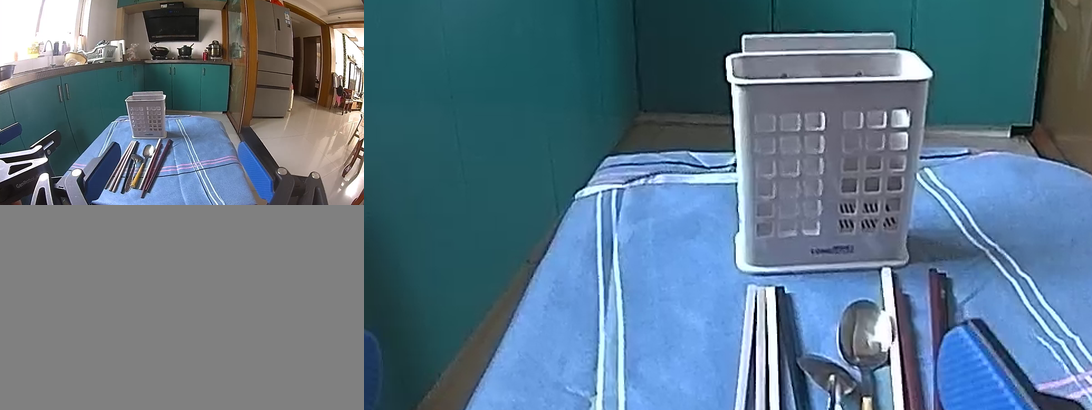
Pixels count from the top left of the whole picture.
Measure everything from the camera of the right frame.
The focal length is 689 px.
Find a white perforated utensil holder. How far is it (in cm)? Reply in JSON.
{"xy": [826, 171], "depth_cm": 48.1}
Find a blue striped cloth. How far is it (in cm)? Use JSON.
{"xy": [659, 381], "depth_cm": 40.8}
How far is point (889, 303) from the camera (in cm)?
46.2
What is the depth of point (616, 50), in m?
1.928
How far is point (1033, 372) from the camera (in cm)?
37.7
